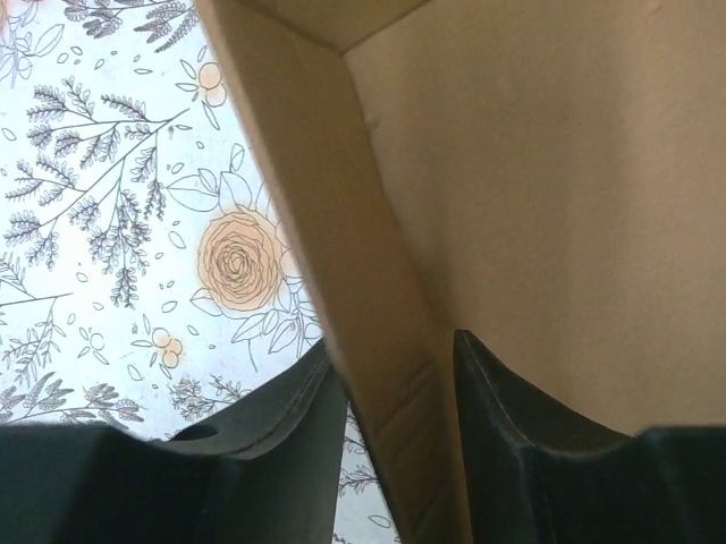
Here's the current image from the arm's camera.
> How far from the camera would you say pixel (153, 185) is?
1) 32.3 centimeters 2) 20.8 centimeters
2
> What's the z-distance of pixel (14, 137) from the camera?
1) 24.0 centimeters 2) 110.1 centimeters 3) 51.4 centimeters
1
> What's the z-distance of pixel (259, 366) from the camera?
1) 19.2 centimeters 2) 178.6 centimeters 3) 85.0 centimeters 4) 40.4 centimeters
1
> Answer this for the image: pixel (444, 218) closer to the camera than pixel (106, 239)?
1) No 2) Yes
2
